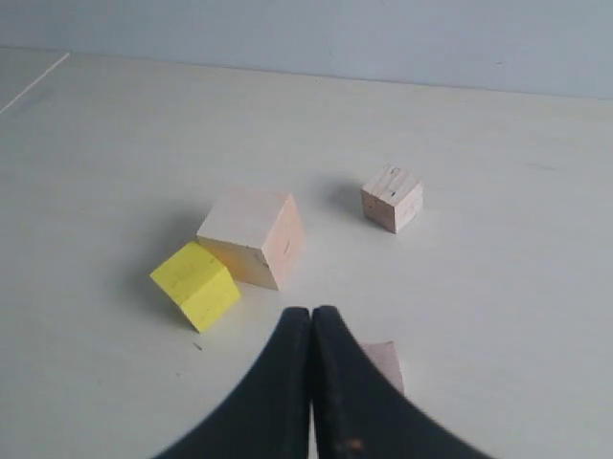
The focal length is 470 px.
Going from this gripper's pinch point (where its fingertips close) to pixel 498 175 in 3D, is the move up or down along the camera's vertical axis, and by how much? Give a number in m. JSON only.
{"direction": "up", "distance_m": 0.077}

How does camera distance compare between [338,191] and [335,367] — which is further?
[338,191]

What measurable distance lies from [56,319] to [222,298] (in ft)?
0.693

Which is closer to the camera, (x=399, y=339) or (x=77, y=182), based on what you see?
(x=399, y=339)

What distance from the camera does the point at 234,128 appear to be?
734 millimetres

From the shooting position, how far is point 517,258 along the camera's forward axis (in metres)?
0.494

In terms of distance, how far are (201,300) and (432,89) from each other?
45.8 cm

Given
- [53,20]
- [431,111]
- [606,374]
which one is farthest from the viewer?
[53,20]

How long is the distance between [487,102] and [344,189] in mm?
244

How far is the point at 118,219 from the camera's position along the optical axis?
64.9cm

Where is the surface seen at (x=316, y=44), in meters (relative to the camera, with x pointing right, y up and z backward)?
(0.019, 0.261, -0.741)

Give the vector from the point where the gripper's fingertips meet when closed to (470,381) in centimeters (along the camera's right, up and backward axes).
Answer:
(14.6, -11.8, -30.3)

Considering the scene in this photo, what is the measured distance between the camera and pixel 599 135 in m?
0.583

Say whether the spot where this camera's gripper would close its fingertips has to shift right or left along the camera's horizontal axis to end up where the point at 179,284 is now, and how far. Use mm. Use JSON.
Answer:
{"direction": "left", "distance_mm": 128}

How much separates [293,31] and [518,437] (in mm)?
615

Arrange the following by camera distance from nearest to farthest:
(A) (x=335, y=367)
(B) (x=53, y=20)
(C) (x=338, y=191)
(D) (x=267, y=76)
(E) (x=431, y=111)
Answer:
1. (A) (x=335, y=367)
2. (C) (x=338, y=191)
3. (E) (x=431, y=111)
4. (D) (x=267, y=76)
5. (B) (x=53, y=20)

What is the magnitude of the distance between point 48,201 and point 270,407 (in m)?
0.730

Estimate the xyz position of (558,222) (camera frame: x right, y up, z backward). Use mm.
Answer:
(274, -12, -513)

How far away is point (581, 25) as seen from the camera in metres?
0.565

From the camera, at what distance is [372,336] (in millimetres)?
469

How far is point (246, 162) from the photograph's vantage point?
2.221ft

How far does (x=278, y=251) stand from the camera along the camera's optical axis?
0.499 meters

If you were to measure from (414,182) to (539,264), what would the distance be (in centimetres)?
15.1

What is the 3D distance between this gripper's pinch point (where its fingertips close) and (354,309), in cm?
38.1

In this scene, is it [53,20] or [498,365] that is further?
[53,20]

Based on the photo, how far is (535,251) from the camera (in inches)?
19.53

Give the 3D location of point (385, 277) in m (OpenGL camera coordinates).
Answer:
(0.087, -0.072, -0.509)
